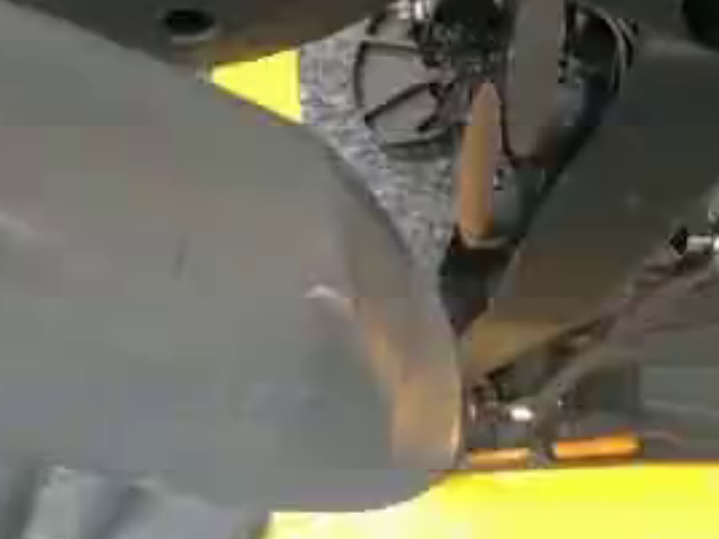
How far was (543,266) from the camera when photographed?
0.429m

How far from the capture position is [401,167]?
0.753 metres

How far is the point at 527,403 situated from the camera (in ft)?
1.978

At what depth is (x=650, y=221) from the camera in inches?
15.61

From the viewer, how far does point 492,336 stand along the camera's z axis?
0.497 metres
